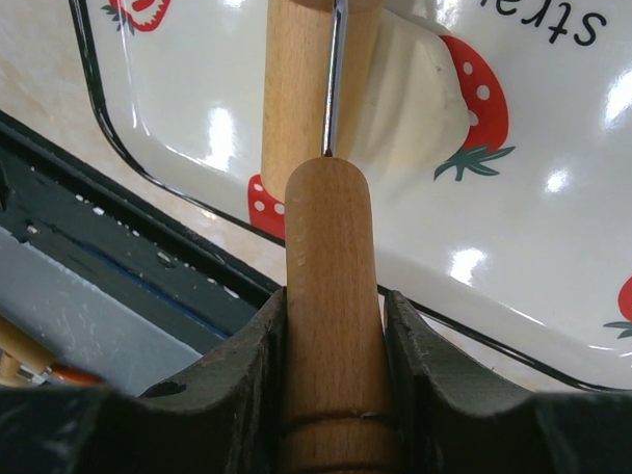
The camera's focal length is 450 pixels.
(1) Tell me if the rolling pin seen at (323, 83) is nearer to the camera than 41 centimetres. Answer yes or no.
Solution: Yes.
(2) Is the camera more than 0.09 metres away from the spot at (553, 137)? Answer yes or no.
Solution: Yes.
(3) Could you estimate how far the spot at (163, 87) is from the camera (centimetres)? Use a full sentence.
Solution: In camera coordinates, the spot at (163, 87) has a depth of 25.6 centimetres.
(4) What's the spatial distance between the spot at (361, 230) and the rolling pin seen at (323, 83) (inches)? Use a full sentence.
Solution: A string stretched from the spot at (361, 230) to the rolling pin seen at (323, 83) would measure 2.4 inches.
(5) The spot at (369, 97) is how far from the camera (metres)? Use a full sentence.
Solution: The spot at (369, 97) is at a depth of 0.199 metres.
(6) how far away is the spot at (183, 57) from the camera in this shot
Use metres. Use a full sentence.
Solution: The spot at (183, 57) lies at roughly 0.237 metres from the camera.
